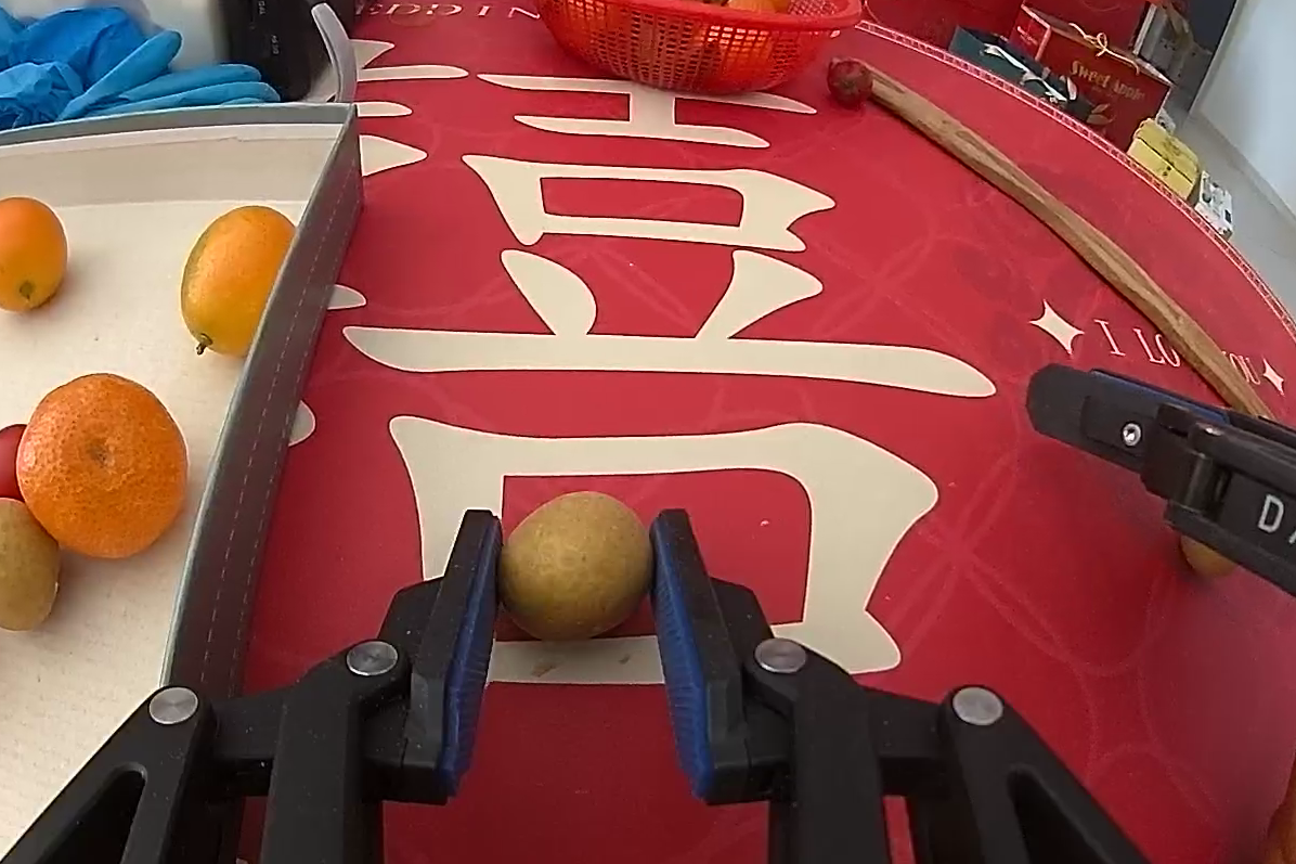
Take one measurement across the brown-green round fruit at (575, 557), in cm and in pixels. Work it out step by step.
Actual size ≈ 2.5 cm
Opposite edges: (575, 492), (575, 639)
Apparent size = 639 - 492 = 147 px
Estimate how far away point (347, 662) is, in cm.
7.4
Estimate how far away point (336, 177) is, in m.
0.165
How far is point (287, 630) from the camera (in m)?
0.117
